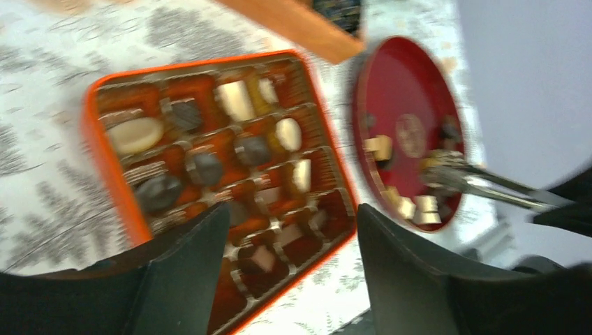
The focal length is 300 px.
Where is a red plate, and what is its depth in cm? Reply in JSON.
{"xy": [401, 91], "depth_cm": 47.4}
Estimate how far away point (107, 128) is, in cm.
20.7
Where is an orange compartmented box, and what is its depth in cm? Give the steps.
Location: (206, 130)
Edge pixels: (180, 64), (278, 296)
Apparent size = √((278 - 180)² + (296 - 64)²) = 252 px
Actual size ≈ 18.2 cm
Distance = focal length · actual size / apparent size = 300 · 18.2 / 252 = 21.7 cm
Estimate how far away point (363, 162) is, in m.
0.381
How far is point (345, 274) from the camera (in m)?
0.350
